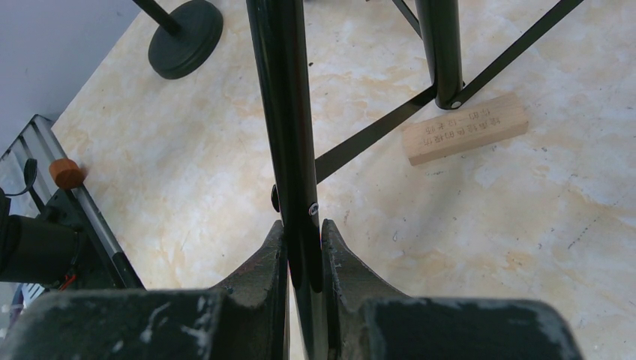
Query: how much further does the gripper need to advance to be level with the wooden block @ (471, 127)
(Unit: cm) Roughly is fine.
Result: About 8 cm.
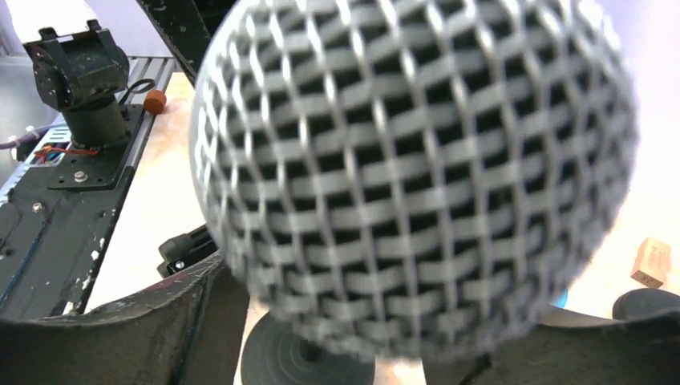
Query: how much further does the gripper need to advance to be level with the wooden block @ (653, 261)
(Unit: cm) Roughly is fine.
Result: About 12 cm.
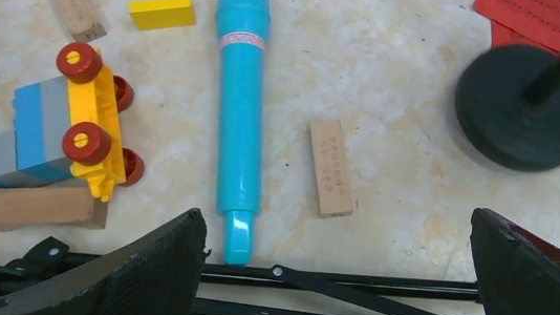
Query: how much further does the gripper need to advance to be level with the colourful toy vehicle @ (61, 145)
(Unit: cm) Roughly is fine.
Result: About 12 cm.
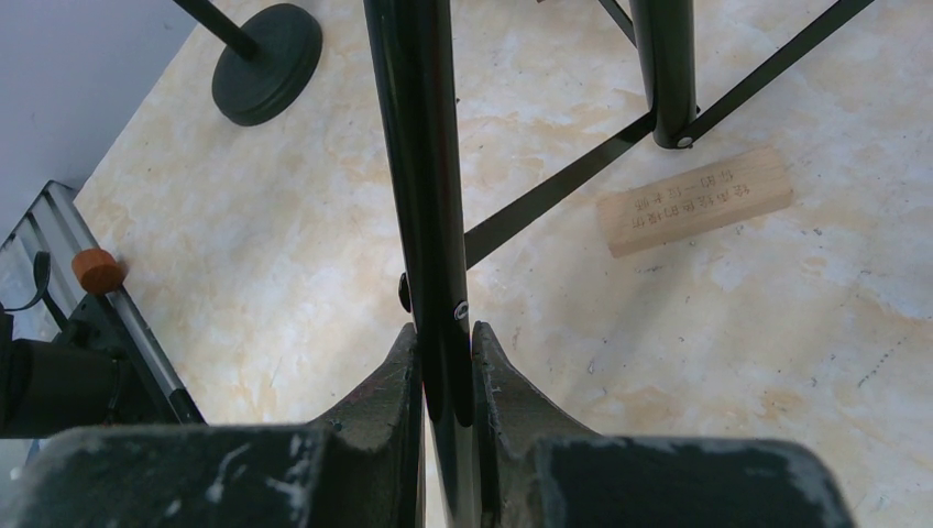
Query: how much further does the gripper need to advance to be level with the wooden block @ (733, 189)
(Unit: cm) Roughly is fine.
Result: About 7 cm.
